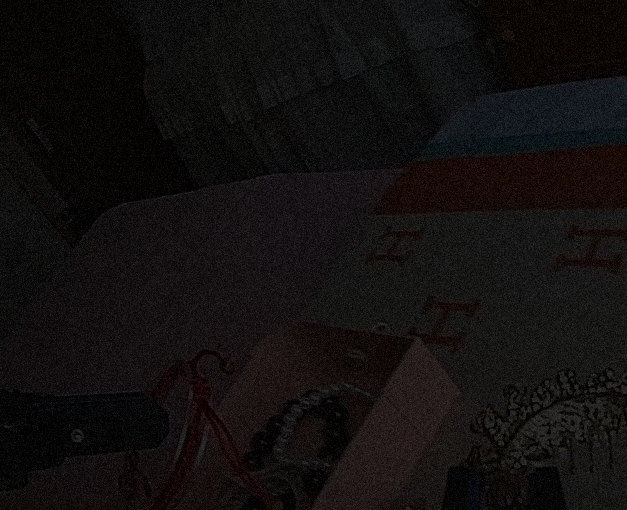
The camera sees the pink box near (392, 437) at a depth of 29 cm.
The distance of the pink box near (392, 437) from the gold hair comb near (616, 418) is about 17 cm.
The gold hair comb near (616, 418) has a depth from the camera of 13 cm.
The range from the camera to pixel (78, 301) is 147 cm.
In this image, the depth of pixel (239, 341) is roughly 79 cm.
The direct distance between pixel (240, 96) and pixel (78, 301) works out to 80 cm.
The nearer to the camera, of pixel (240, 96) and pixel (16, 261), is pixel (240, 96).
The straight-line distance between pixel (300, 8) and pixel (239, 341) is 102 cm.
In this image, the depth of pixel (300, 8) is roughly 148 cm.
